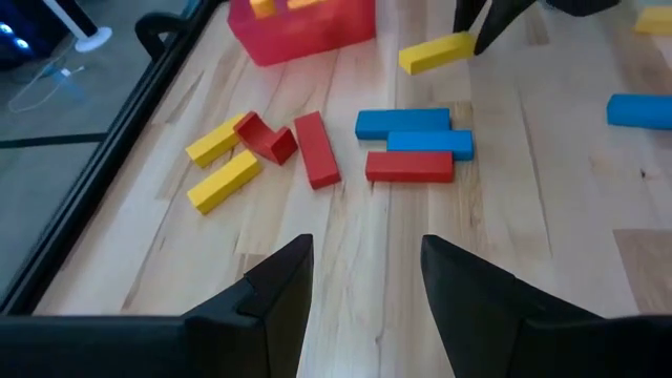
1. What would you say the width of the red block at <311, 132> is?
About 28 millimeters across.
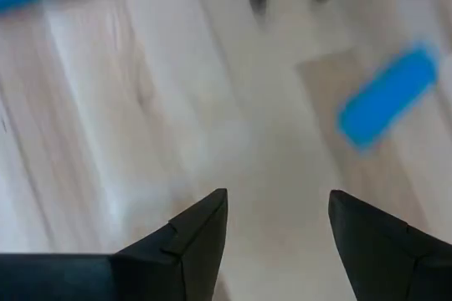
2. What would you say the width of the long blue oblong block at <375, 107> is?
About 30 millimeters across.
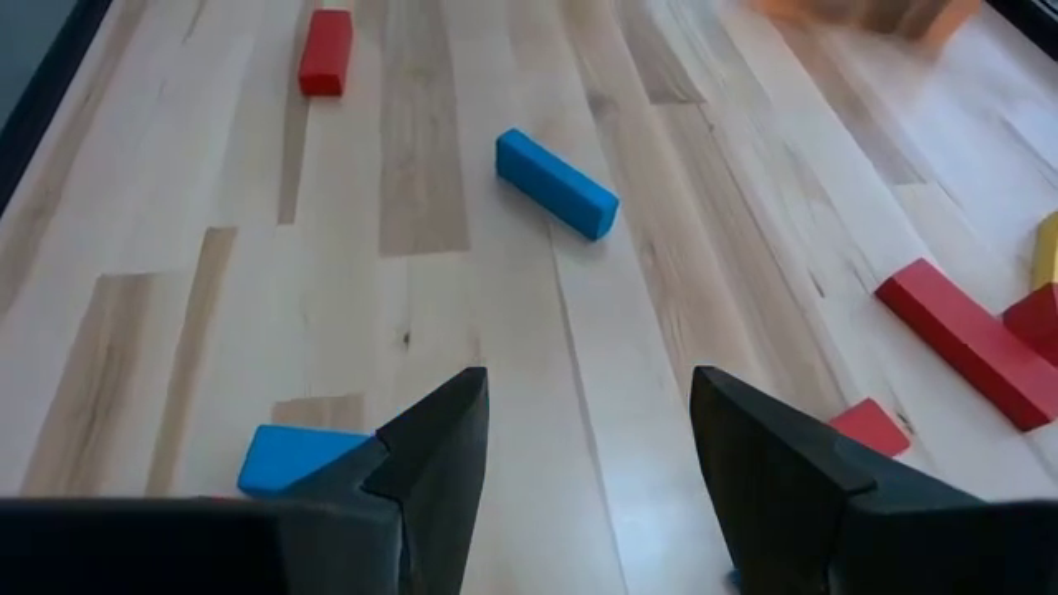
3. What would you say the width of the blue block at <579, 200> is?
About 26 millimeters across.
